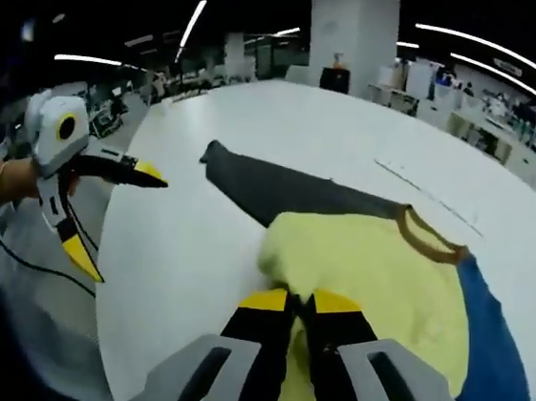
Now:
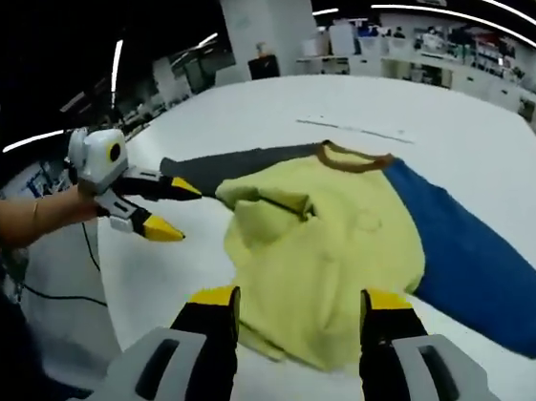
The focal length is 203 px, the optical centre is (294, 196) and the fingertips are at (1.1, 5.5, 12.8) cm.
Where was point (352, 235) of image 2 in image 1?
[417, 339]
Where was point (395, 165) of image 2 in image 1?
[468, 264]
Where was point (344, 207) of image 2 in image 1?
[415, 304]
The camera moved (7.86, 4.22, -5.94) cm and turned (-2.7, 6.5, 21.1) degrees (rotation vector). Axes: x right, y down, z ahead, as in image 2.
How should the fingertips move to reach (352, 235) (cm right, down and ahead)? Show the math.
Same point in image 1: (417, 339)
Lens distortion: too large to triangulate
Depth by eye ~ 20.8 cm
Right of the camera ~ 6.1 cm
Down from the camera ~ 4.2 cm
From the fingertips = (right, down, depth) - fingertips = (6.1, 4.2, 20.8) - (1.1, 5.5, 12.8) = (5.0, -1.3, 8.0) cm
Would closing now pinch that exact spot? no
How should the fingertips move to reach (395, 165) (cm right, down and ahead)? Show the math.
Same point in image 1: (468, 264)
Lens distortion: too large to triangulate
Depth by eye ~ 27.8 cm
Right of the camera ~ 15.2 cm
Down from the camera ~ -4.7 cm
From the fingertips = (right, down, depth) - fingertips = (15.2, -4.7, 27.8) - (1.1, 5.5, 12.8) = (14.1, -10.2, 15.0) cm
Would closing now pinch that exact spot? no
